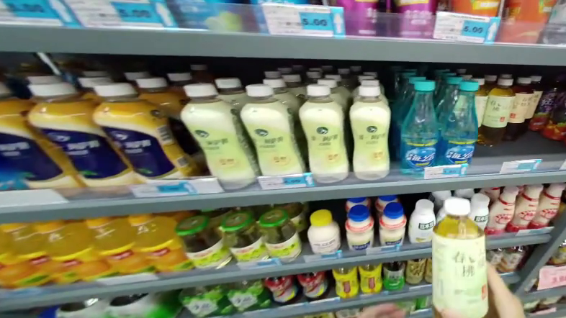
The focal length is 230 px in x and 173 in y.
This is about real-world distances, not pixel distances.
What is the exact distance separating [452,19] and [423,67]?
31.4cm

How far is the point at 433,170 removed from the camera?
34.8 cm

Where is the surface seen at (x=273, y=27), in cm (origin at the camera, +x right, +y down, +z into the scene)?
(-1.6, -18.5, 25.8)

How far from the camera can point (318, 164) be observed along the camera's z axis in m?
0.402

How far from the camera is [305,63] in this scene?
60.7 cm

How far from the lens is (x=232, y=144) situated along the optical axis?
41.8 cm

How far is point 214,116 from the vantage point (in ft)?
1.282

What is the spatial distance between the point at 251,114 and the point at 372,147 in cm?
17.8

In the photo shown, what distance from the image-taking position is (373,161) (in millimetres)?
370

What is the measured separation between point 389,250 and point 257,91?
524mm

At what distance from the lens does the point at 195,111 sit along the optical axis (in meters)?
0.393

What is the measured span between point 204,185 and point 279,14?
0.344 meters

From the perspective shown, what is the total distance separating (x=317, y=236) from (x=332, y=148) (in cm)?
31.0

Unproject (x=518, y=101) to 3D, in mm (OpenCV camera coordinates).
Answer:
(474, -152, 325)

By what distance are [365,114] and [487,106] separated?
0.299 meters

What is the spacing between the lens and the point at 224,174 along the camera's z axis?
0.452m

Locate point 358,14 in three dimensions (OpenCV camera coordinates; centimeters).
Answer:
(7.5, -23.5, 25.0)

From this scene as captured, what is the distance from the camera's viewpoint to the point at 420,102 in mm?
289
